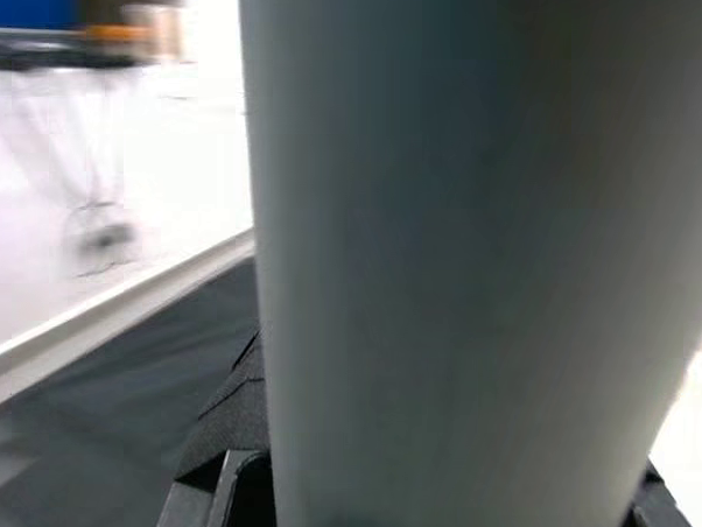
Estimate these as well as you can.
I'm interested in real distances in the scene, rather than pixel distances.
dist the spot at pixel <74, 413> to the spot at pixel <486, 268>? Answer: 15.8in
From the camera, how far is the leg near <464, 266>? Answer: 1.7in
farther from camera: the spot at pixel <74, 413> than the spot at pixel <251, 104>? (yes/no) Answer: yes
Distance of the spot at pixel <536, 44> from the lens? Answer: 1.4in
